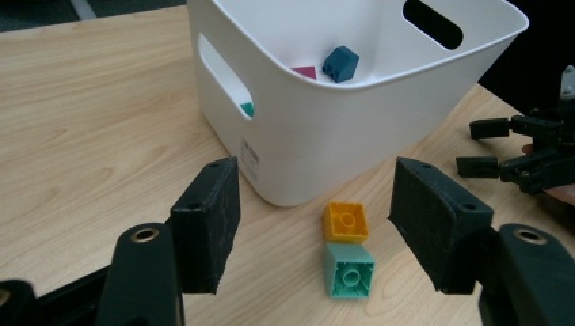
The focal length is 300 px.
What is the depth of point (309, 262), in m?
0.244
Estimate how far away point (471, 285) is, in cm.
7.5
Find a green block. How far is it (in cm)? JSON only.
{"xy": [347, 261], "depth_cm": 21.7}
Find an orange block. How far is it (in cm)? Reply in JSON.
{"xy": [343, 215], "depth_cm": 25.3}
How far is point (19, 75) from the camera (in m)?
0.302
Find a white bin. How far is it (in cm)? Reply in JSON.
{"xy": [326, 128], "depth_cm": 17.3}
